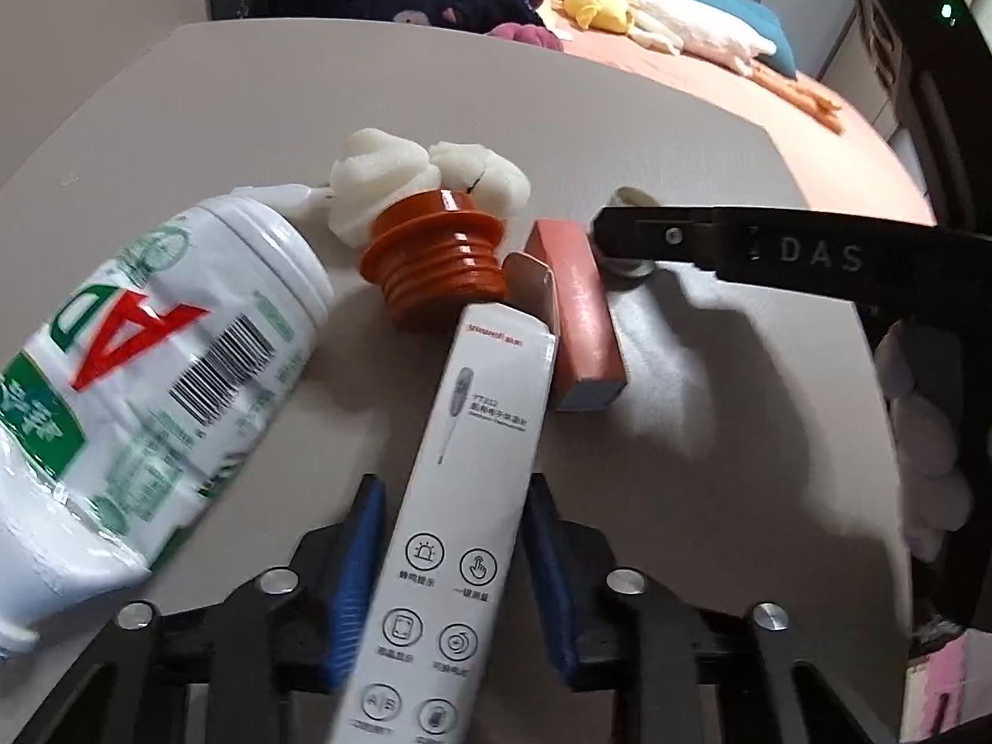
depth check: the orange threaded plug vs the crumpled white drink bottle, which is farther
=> orange threaded plug
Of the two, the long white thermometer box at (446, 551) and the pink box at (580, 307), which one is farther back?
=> pink box
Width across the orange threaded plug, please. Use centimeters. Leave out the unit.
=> 3.9
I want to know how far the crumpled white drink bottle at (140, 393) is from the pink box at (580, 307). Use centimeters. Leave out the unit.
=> 12.4
